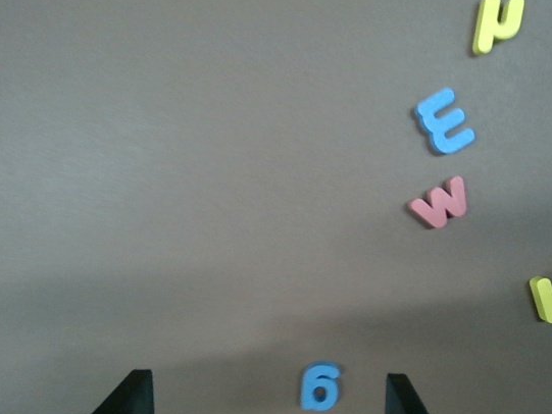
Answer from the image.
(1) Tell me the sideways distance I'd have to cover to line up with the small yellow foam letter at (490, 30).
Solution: right: 5.0 inches
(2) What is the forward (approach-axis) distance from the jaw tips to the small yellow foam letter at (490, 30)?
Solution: approximately 3.4 inches
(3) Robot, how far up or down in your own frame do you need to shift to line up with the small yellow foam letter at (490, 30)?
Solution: up: 7.2 inches
